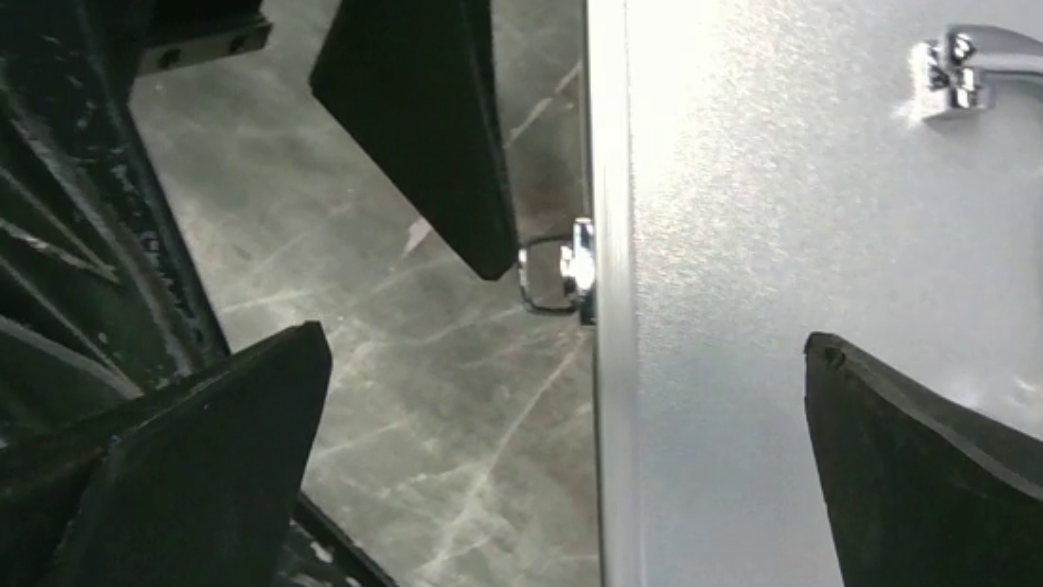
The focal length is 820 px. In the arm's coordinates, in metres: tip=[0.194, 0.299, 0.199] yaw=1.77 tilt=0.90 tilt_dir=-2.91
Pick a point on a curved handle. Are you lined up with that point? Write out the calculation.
Curved handle: at (979, 52)
Where the gripper would land if lowered vertically: (569, 337)
Gap right in the image ≈ 0.087 m
Gap up in the image ≈ 0.060 m
Image right, in the arm's axes = (cos(yaw), sin(yaw)) = (cos(1.77), sin(1.77)) = (-0.198, 0.980)
Image up, in the arm's axes = (-sin(yaw), cos(yaw)) = (-0.980, -0.198)
Move = gap right × image right + gap up × image up = 0.087 × (-0.198, 0.980) + 0.060 × (-0.980, -0.198) = (-0.076, 0.073) m
Target = tip + move = (0.194, 0.299) + (-0.076, 0.073) = (0.118, 0.372) m
Distance to move = √((-0.076)² + 0.073²) = 0.105 m
Lined up (within 0.02 m)? 0.105 ≥ 0.02, so no
